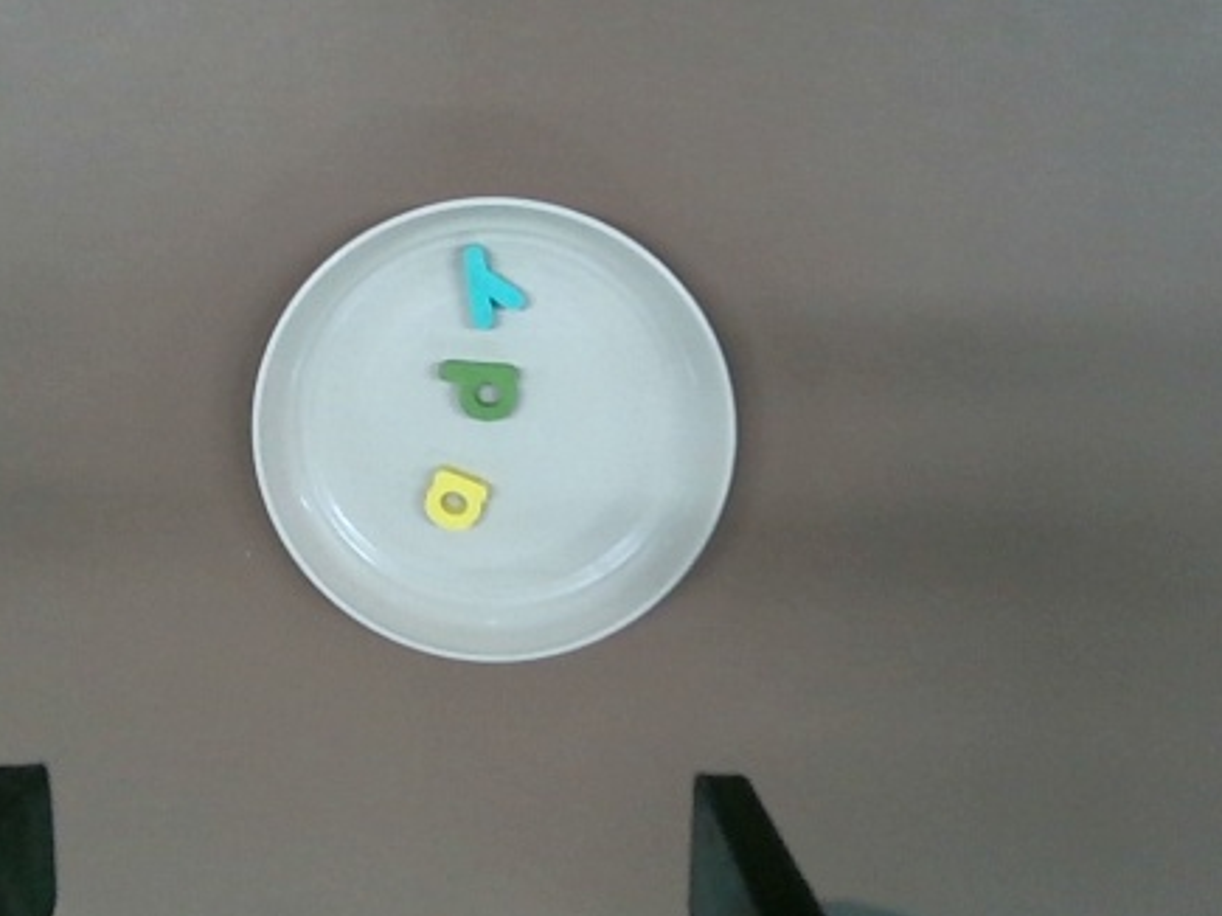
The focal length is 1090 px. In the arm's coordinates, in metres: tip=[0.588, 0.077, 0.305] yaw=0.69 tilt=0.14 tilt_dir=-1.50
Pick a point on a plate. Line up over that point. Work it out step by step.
Plate: pixel (493, 507)
Going straight down, the gripper lands at: (478, 379)
Gap right in the picture ≈ 0.006 m
Gap up in the picture ≈ -0.058 m
Picture right, in the arm's axes = (cos(yaw), sin(yaw)) = (cos(0.69), sin(0.69)) = (0.771, 0.637)
Picture up, in the arm's axes = (-sin(yaw), cos(yaw)) = (-0.637, 0.771)
Move = gap right × picture right + gap up × picture up = 0.006 × (0.771, 0.637) + (-0.058) × (-0.637, 0.771) = (0.042, -0.041) m
New position = tip + move = (0.588, 0.077) + (0.042, -0.041) = (0.630, 0.036) m
Distance to move = √(0.042² + (-0.041)²) = 0.059 m
Lined up to begin with (within 0.02 m)? 0.059 ≥ 0.02, so no
